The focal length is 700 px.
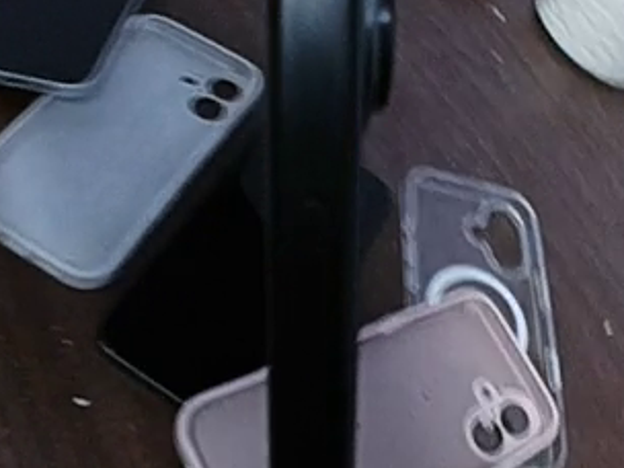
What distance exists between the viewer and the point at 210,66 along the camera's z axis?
345 mm

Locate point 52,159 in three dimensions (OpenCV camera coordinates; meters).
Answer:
(-0.111, -0.032, 0.283)

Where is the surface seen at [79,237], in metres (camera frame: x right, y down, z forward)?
(-0.093, 0.001, 0.268)

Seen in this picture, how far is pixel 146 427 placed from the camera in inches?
9.46

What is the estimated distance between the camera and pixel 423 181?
0.355 metres

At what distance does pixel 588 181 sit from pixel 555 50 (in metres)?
0.128

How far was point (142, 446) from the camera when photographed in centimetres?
23.6

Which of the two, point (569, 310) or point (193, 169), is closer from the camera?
point (193, 169)

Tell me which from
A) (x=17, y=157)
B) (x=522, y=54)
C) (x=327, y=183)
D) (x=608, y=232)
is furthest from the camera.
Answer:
(x=522, y=54)

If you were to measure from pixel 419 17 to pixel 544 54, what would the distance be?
0.103 m

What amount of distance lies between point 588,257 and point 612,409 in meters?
0.091

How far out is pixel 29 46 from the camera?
301 mm

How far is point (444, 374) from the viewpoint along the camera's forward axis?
0.279 meters

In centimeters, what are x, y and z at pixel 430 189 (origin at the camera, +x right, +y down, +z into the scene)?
(6.0, -2.3, 35.3)

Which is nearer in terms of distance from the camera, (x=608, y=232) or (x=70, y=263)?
(x=70, y=263)

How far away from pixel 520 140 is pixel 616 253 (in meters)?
0.089

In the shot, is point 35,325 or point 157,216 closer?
point 35,325

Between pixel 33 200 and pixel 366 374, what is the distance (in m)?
0.151

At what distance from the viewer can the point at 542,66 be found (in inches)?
18.33

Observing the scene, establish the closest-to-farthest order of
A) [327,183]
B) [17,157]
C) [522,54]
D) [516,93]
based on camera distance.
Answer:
[327,183], [17,157], [516,93], [522,54]

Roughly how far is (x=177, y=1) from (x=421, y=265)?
198 millimetres

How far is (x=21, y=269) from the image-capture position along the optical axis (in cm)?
25.5

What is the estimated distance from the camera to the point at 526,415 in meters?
0.282
